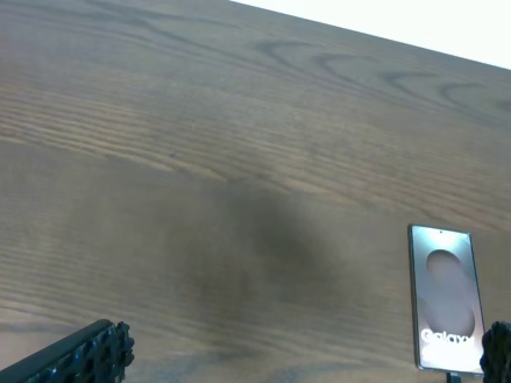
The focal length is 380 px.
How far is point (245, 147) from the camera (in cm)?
46.3
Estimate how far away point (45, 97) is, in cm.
44.0
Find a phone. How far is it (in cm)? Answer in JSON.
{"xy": [447, 307], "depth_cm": 40.4}
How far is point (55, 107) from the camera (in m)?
0.44
